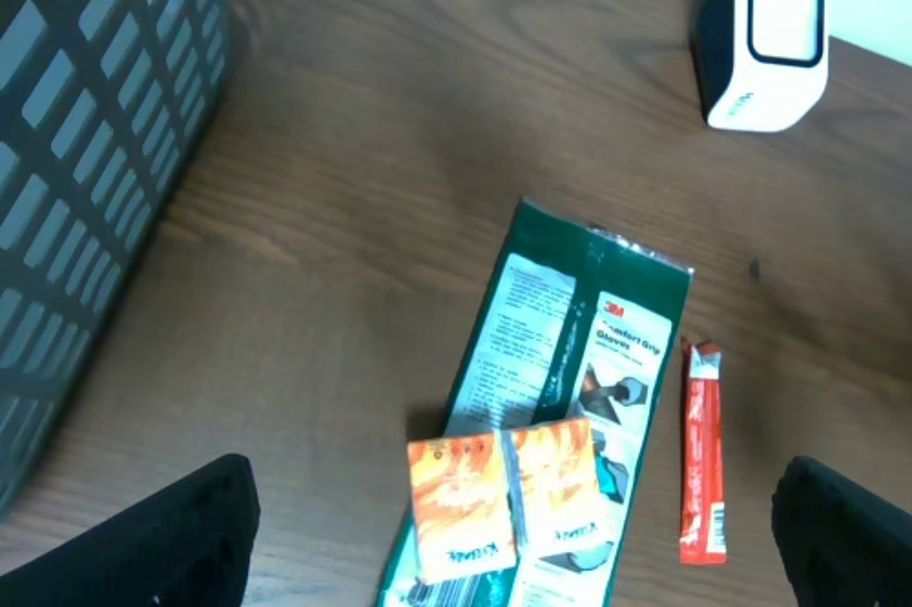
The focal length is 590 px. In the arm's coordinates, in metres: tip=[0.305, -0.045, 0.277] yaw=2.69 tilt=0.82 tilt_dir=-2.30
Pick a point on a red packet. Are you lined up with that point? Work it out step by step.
Red packet: at (703, 504)
Where the gripper would land if lowered vertically: (374, 479)
Gap right in the image ≈ 0.217 m
Gap up in the image ≈ -0.012 m
Image right, in the arm's axes = (cos(yaw), sin(yaw)) = (cos(2.69), sin(2.69)) = (-0.900, 0.436)
Image up, in the arm's axes = (-sin(yaw), cos(yaw)) = (-0.436, -0.900)
Move = gap right × image right + gap up × image up = 0.217 × (-0.900, 0.436) + (-0.012) × (-0.436, -0.900) = (-0.190, 0.105) m
Target = tip + move = (0.305, -0.045) + (-0.190, 0.105) = (0.115, 0.060) m
Length of the move = √((-0.190)² + 0.105²) = 0.217 m
Lined up (within 0.02 m)? 0.217 ≥ 0.02, so no
